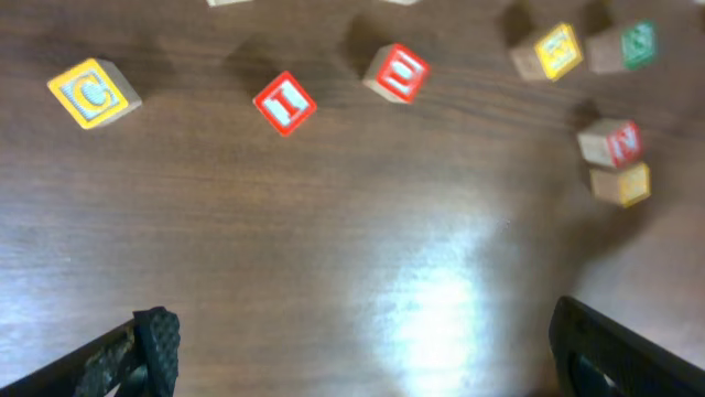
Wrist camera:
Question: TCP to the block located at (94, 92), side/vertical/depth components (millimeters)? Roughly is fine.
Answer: 148 mm left; 38 mm up; 138 mm forward.

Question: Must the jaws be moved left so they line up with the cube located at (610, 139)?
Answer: No.

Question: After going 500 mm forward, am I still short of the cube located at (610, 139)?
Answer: No.

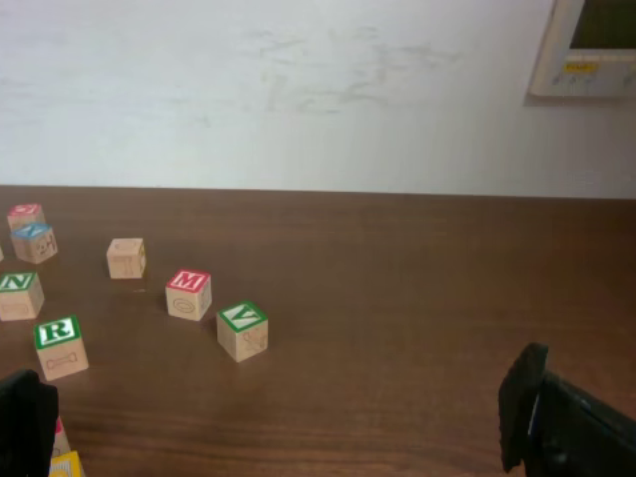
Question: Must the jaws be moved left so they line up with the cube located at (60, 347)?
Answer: Yes.

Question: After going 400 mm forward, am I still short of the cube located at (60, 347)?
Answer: No.

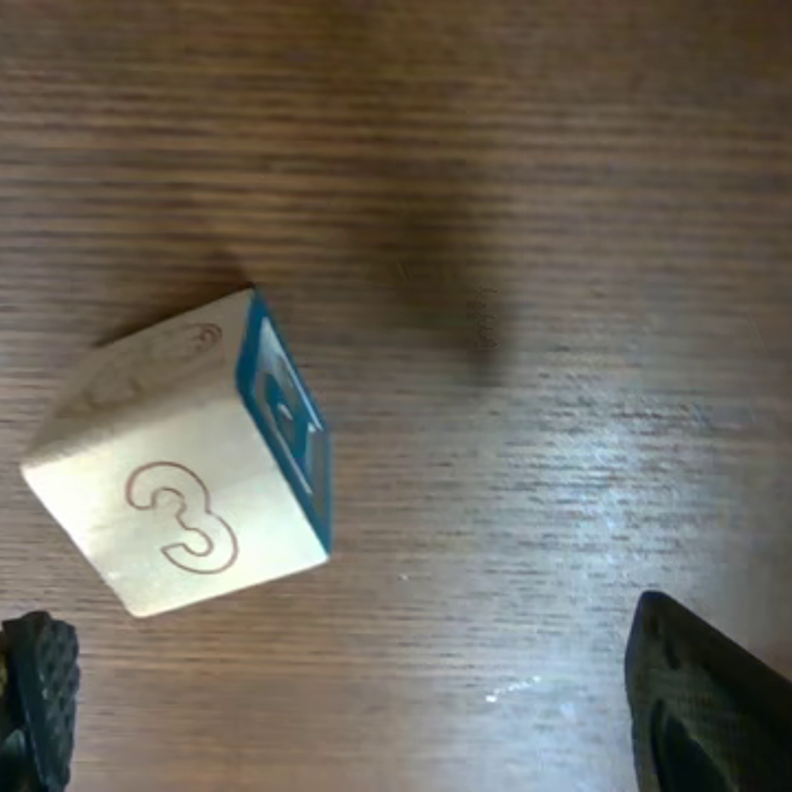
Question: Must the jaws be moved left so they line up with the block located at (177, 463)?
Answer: Yes.

